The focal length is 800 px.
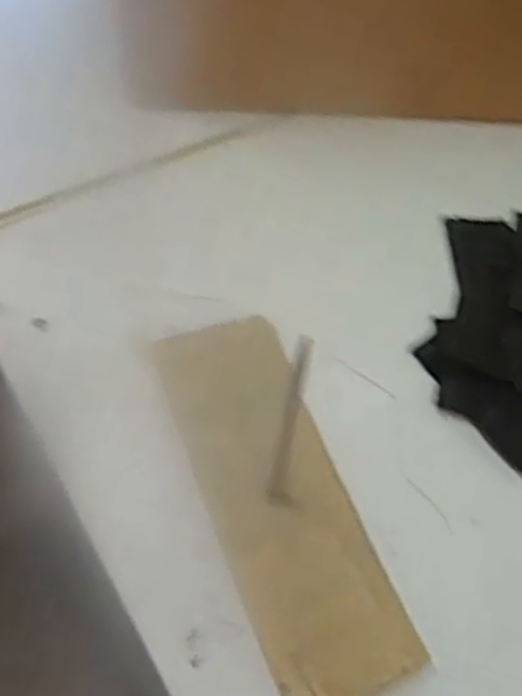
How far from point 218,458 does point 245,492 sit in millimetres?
30

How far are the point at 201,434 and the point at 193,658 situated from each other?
0.435 ft

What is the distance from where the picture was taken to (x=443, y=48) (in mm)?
635

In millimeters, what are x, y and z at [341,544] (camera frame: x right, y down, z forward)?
(50, 119, 483)

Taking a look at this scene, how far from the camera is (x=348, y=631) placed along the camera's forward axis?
460 millimetres

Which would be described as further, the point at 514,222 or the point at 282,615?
the point at 514,222

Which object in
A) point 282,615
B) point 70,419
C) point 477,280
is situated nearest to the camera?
point 282,615

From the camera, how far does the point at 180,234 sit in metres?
0.628

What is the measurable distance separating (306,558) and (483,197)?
0.337 m

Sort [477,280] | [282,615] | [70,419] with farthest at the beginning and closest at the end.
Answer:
[477,280], [70,419], [282,615]

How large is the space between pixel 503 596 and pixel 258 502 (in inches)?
6.68

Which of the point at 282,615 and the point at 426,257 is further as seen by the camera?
the point at 426,257

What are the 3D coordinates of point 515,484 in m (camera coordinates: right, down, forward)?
(0.172, 0.092, 0.527)

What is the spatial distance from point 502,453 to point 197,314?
0.781 ft

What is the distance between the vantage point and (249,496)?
0.486 meters

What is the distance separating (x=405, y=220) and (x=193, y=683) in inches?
14.94

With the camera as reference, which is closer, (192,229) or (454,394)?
(454,394)

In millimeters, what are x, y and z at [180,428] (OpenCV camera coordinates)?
(-51, 52, 520)

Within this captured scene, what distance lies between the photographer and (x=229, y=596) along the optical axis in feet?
1.579

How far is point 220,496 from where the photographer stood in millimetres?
494

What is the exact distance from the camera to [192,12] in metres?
0.612

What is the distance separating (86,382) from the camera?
54.9 centimetres

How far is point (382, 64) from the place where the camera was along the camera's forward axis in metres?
0.649
